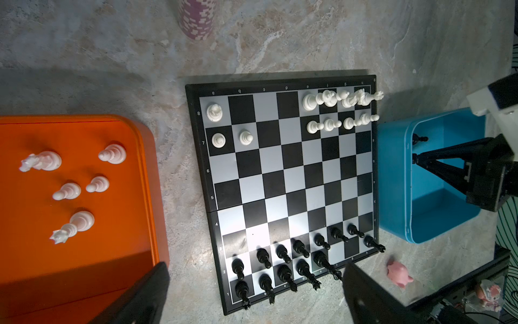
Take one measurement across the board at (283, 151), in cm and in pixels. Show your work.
Real span ≈ 25.0 cm
Opposite edges: (280, 80), (290, 268)
Span in pixels = √((290 - 280)² + (268 - 80)²) = 188 px
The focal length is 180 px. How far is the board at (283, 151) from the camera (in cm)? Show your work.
Depth = focal length · real span / span in pixels = 180 · 25.0 / 188 = 23.9 cm
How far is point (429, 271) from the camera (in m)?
0.404
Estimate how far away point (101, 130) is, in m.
0.194
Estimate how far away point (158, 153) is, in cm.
21.6
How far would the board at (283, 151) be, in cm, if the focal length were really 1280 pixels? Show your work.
Depth = focal length · real span / span in pixels = 1280 · 25.0 / 188 = 170.2 cm
